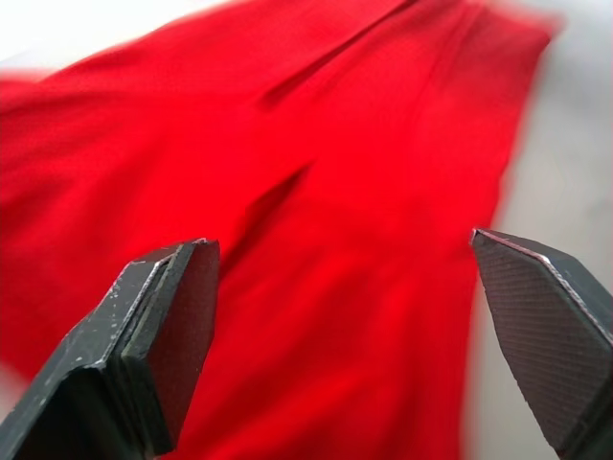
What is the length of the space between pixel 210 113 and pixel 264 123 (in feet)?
0.085

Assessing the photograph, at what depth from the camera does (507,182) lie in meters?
0.205

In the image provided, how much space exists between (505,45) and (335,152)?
0.665ft

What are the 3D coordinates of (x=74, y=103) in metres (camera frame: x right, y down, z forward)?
(-0.099, -0.053, 0.158)

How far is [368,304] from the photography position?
0.463 ft

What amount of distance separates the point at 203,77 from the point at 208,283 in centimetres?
13.6

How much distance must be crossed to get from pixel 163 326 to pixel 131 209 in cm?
9.6

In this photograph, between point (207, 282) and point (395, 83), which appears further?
point (395, 83)

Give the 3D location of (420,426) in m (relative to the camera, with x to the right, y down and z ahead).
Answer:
(0.037, 0.064, 0.121)

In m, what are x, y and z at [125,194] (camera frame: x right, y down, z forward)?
(-0.070, -0.013, 0.145)

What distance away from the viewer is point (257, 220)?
0.151 m

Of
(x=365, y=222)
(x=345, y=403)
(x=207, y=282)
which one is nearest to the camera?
(x=207, y=282)

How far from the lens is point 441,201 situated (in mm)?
178

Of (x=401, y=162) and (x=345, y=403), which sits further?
(x=401, y=162)

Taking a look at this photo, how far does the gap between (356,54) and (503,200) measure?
122 mm

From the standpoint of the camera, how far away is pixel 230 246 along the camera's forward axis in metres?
0.142

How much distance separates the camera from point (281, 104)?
0.628 ft

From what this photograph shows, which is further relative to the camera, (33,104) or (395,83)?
(395,83)

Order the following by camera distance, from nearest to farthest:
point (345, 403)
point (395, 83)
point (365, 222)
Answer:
point (345, 403) < point (365, 222) < point (395, 83)

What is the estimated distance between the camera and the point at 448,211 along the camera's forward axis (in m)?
0.175

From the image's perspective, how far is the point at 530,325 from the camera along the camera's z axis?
0.074 meters

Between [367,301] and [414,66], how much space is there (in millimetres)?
168

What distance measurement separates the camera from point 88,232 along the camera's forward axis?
0.134m
